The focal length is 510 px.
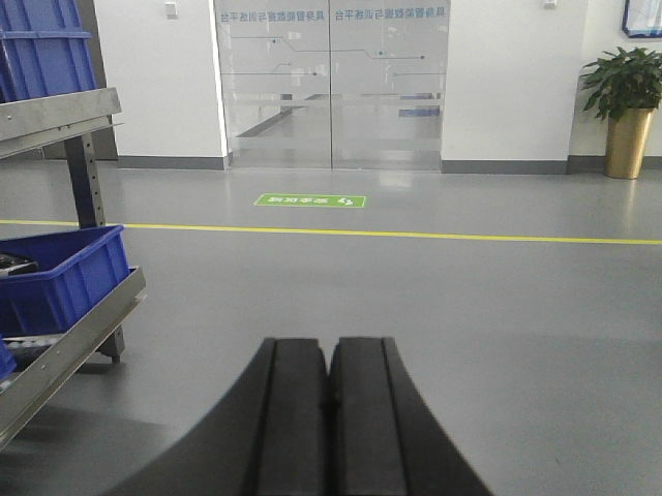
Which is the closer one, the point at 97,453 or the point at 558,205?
the point at 97,453

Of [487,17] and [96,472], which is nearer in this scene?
[96,472]

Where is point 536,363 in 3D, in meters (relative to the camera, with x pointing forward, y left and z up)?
(1.647, -0.692, -0.442)

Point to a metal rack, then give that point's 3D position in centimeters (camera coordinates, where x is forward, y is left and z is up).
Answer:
(73, 341), at (125.1, 59.7, -28.3)

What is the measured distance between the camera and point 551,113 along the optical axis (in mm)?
3820

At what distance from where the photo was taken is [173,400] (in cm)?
152.8

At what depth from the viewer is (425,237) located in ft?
8.954

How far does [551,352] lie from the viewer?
5.581 feet

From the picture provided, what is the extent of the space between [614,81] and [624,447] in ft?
10.010

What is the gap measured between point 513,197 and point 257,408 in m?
3.497

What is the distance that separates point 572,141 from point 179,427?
363.7cm

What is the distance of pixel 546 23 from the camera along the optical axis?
11.974 ft

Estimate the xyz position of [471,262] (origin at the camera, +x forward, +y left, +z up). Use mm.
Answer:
(2389, -706, -177)

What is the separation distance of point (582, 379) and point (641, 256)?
45.38 inches

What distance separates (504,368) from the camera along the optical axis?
1627 millimetres

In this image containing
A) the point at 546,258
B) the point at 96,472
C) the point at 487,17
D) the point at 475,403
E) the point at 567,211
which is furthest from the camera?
the point at 487,17

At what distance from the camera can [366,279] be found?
2.260 m

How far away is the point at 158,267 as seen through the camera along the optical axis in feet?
8.044
